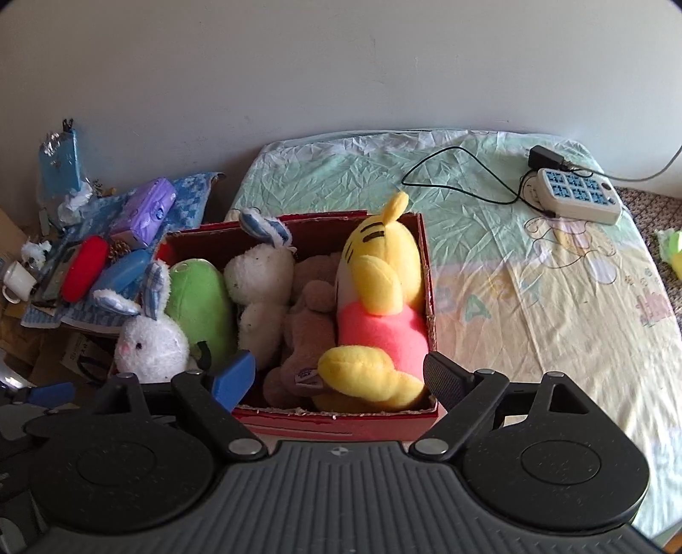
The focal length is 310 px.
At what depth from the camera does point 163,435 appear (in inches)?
2.11

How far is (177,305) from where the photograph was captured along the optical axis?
24.6cm

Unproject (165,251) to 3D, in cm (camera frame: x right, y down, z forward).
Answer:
(-20.2, -2.8, 32.5)

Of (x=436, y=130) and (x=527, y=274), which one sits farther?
(x=436, y=130)

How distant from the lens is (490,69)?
1.554ft

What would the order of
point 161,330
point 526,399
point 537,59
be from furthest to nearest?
point 537,59 > point 161,330 > point 526,399

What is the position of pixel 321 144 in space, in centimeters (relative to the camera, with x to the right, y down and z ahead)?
(-4.1, -27.0, 61.3)

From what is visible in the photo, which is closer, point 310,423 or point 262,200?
point 310,423

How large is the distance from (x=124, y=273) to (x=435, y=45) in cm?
70.6

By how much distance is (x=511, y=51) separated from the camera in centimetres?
43.1

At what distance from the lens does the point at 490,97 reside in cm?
52.3

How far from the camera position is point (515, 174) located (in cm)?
49.6

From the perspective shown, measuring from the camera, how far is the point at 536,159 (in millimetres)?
477

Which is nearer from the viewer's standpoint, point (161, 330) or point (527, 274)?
point (161, 330)

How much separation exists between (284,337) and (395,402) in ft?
0.442

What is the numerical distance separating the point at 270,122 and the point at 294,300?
50.0 cm

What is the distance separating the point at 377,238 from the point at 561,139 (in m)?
0.626

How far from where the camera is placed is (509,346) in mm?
321

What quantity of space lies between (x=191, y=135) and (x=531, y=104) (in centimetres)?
77.7

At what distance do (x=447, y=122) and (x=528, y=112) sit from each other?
0.624ft

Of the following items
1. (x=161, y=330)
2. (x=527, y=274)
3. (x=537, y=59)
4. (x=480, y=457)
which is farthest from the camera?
(x=537, y=59)

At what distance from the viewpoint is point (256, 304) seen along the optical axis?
0.889ft

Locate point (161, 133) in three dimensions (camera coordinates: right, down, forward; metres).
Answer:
(-0.448, -0.355, 0.640)
